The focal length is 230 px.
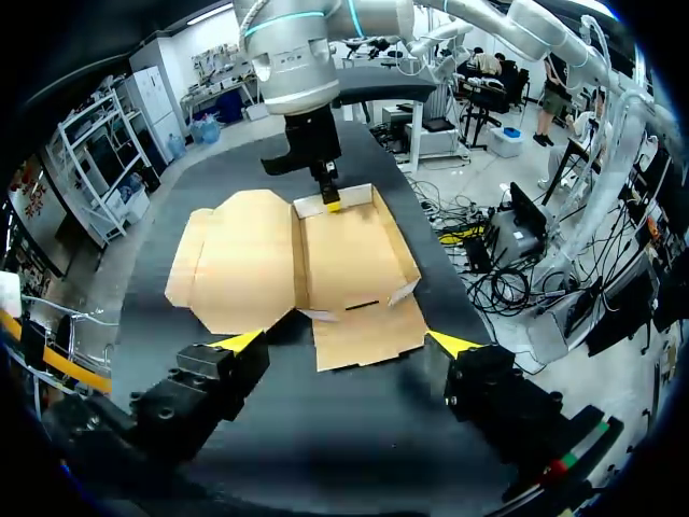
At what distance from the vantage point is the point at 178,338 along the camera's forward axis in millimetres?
274

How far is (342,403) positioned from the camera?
0.216 m

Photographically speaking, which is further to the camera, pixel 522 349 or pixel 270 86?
pixel 522 349

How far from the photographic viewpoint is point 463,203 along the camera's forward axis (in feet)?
4.900

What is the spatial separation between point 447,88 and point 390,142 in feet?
2.506

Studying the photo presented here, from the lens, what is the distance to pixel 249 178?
1.698ft

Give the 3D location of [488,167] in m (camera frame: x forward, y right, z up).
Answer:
(1.775, 1.367, 0.822)

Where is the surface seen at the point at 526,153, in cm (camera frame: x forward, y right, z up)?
(197.3, 226.2, 124.4)

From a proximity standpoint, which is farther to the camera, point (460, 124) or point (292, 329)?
point (460, 124)

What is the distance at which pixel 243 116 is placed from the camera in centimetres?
337.8

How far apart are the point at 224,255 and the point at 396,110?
2255 mm

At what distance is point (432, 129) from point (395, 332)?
1.851 meters

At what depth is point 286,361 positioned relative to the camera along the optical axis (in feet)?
0.825

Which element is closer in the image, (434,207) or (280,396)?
(280,396)

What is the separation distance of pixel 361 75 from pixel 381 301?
1.713 meters

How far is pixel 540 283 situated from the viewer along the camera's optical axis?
32.77 inches

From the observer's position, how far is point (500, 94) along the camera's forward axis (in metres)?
1.332
